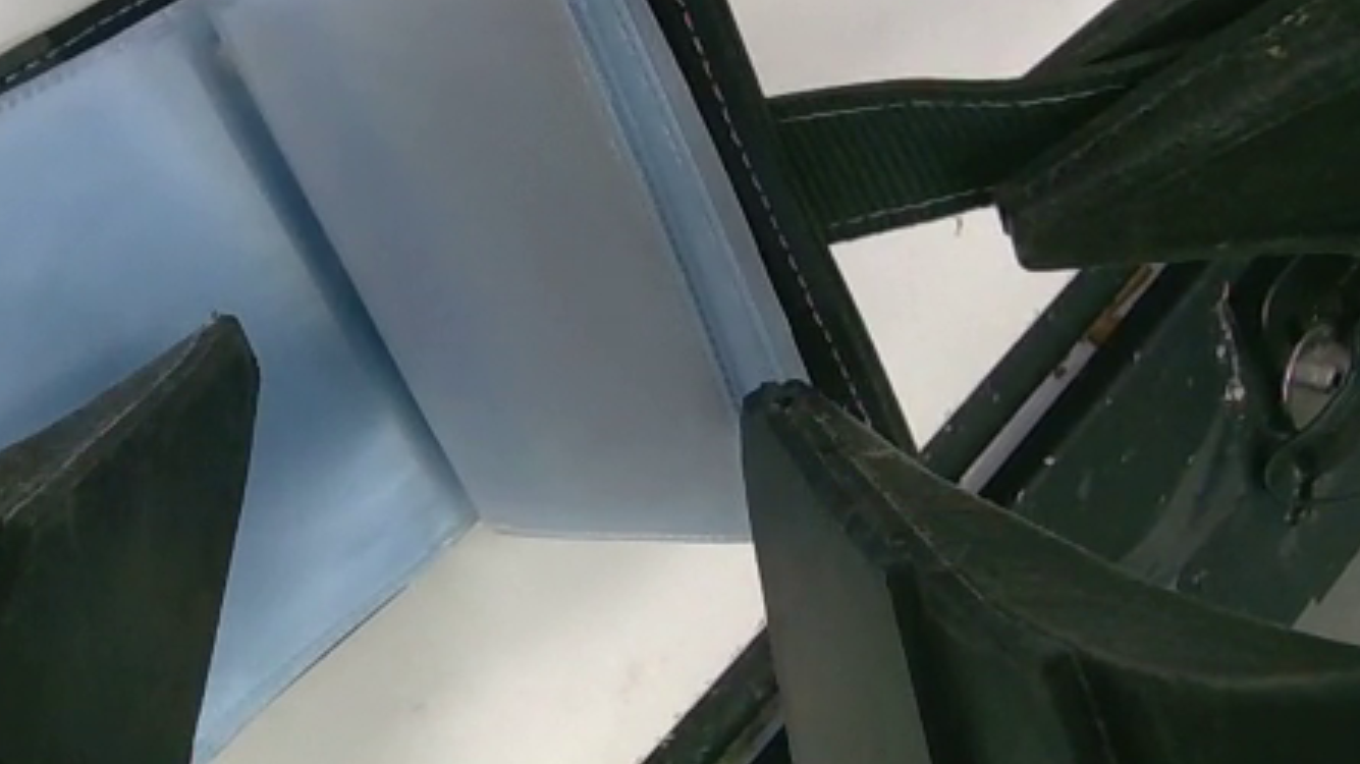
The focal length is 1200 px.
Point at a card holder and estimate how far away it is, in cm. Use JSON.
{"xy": [432, 129], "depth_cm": 14.9}
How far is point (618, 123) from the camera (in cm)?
13.4
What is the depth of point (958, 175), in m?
0.13
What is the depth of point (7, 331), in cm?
15.7
